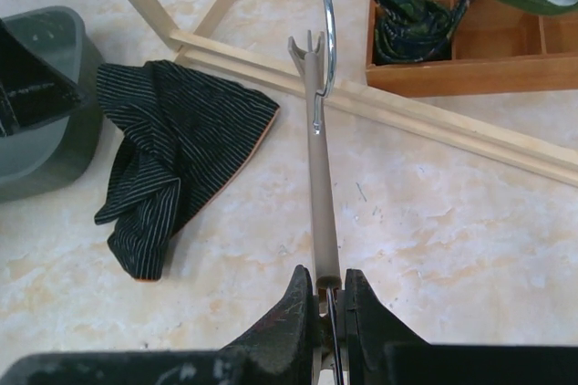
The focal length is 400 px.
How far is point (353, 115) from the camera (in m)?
0.445
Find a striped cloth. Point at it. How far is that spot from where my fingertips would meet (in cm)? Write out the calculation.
Where the fingertips would meet: pixel (338, 276), depth ≈ 14.9 cm
Striped cloth: pixel (193, 120), depth ≈ 43.8 cm
Ahead = object depth - fingertip depth = 43.8 - 14.9 = 28.9 cm
Right of the fingertips ≈ -16.9 cm
Down from the fingertips ≈ -13.3 cm
Straight-line distance = sqrt(ahead^2 + right^2 + down^2) = sqrt(28.9^2 + (-16.9)^2 + (-13.3)^2) = 36.0 cm
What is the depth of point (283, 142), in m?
0.450
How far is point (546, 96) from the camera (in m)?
0.409
